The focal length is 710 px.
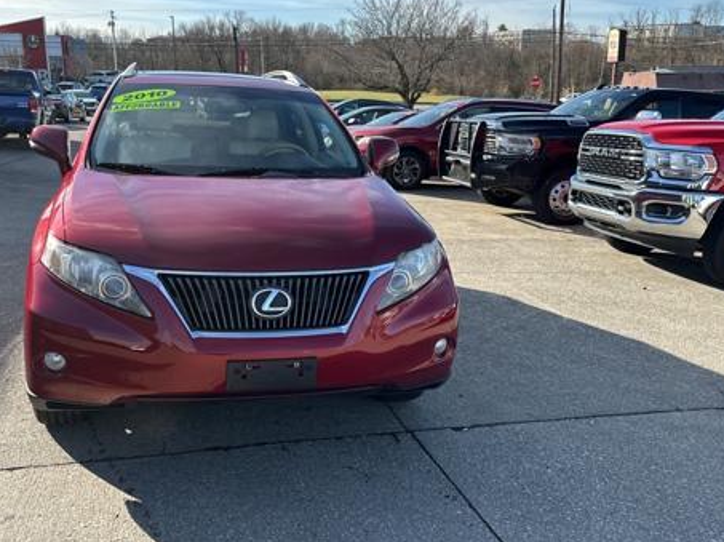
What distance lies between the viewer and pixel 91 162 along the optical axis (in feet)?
12.3

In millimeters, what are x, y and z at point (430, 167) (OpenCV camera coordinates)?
(1225, -1875, 12802)

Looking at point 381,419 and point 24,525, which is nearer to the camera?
point 24,525

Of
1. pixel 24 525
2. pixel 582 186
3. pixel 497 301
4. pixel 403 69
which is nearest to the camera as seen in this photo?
pixel 24 525

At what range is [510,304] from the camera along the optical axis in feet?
19.2

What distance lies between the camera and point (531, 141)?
9200 millimetres

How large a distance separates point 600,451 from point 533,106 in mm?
10209

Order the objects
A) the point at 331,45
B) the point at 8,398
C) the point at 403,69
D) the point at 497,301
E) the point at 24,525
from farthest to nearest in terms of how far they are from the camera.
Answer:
the point at 331,45 > the point at 403,69 > the point at 497,301 > the point at 8,398 > the point at 24,525

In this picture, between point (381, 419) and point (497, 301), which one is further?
point (497, 301)

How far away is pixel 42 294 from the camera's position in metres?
2.77

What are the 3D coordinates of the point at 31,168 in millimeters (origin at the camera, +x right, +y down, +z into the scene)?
(-6950, -2146, 14290)

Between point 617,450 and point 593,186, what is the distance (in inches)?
169

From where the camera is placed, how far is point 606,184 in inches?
283

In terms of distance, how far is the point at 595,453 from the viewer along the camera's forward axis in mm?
3561

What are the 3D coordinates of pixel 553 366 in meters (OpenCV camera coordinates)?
(1.20, 0.60, 4.60)

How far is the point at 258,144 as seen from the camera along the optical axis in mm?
4156

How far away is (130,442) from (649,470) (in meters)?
2.45

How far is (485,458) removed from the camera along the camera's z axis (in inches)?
136

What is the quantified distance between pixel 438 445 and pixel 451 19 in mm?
38249

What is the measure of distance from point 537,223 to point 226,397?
767 centimetres

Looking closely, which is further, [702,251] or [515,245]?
[515,245]

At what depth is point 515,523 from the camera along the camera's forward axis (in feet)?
9.71

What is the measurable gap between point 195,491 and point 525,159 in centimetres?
724
